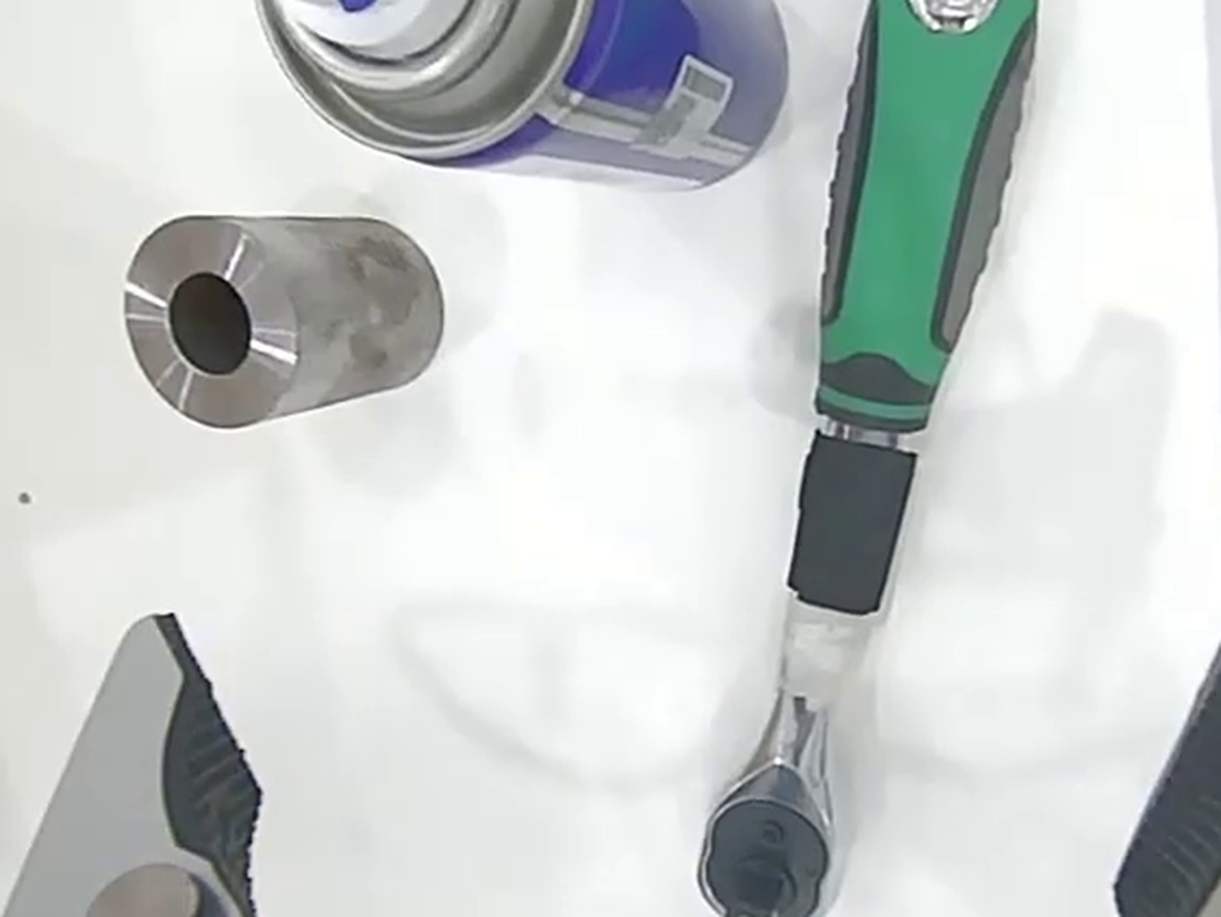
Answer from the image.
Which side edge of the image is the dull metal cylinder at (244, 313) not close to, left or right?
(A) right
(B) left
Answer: (A)
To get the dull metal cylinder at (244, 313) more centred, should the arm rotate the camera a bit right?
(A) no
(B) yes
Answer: (A)
